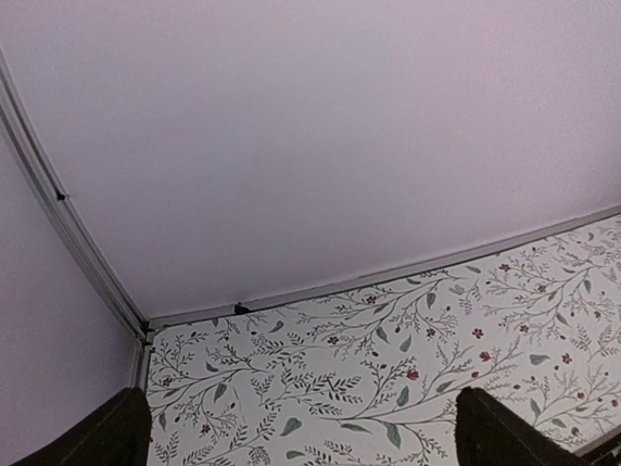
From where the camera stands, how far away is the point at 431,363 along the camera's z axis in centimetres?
46.6

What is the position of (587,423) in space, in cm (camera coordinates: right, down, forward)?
(35.6, 24.4, 34.0)

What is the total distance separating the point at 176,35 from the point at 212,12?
48 mm

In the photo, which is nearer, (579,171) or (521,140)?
(521,140)

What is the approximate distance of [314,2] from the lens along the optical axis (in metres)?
0.360

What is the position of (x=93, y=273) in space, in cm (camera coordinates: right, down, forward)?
(-34.0, 6.5, 51.4)

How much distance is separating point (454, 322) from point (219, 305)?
0.387 metres

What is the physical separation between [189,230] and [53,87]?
28.0cm

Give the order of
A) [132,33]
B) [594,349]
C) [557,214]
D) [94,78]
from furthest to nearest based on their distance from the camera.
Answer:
[557,214], [594,349], [94,78], [132,33]

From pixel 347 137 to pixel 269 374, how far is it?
0.342 meters

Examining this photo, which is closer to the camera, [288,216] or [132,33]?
[132,33]

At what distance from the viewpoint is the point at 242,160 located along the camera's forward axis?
1.543 feet

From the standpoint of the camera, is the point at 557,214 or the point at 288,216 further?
the point at 557,214

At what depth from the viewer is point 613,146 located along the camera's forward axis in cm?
53.9

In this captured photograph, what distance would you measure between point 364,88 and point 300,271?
0.307 metres

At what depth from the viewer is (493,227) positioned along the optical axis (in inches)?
24.14

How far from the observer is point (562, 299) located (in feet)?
1.612

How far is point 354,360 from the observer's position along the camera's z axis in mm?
493

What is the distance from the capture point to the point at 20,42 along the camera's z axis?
31.3 cm

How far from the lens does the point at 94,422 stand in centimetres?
6.9

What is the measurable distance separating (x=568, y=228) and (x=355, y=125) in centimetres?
48.5

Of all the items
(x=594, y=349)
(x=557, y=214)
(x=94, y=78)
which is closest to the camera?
(x=94, y=78)

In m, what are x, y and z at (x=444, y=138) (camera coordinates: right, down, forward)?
(0.191, -0.133, 0.492)
